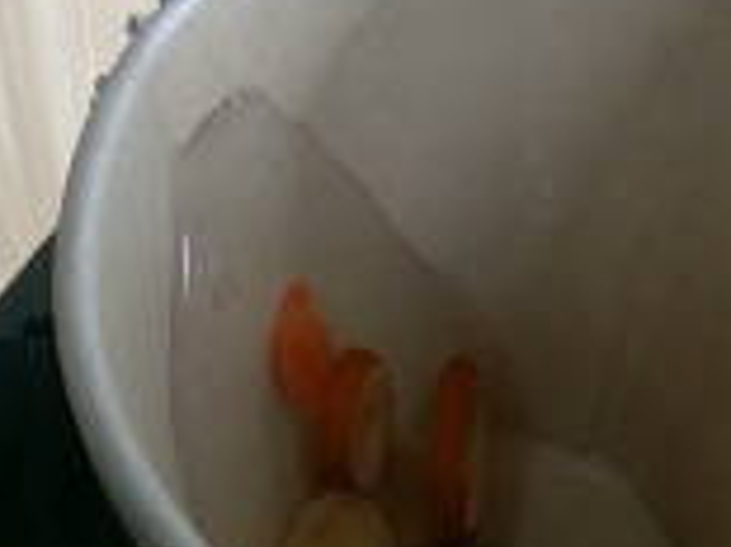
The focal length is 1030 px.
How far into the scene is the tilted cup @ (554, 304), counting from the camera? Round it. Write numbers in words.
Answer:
thirteen centimetres
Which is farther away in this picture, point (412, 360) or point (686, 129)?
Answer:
point (412, 360)
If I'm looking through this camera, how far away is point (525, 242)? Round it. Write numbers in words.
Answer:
thirteen centimetres
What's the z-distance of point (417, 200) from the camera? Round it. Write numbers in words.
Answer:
twelve centimetres
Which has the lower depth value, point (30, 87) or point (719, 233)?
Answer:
point (719, 233)
